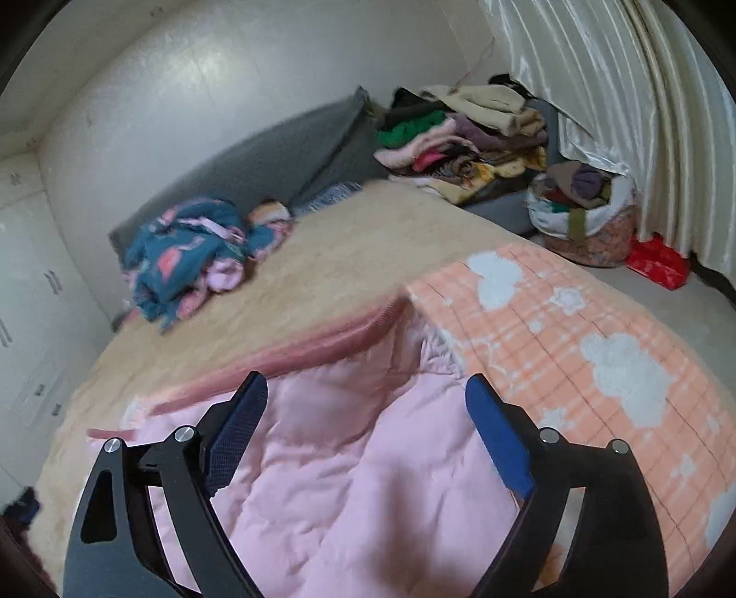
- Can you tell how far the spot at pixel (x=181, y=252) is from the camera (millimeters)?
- Roughly 927 millimeters from the viewpoint.
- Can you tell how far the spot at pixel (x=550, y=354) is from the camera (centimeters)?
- It's 28.4 centimeters away.
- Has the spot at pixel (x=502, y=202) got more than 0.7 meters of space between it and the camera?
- yes
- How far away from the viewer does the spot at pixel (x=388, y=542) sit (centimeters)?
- It's roughly 16.1 centimeters from the lens.
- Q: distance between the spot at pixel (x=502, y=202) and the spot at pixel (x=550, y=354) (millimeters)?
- Approximately 1191 millimeters.
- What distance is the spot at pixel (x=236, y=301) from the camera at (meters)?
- That's 0.818 meters.
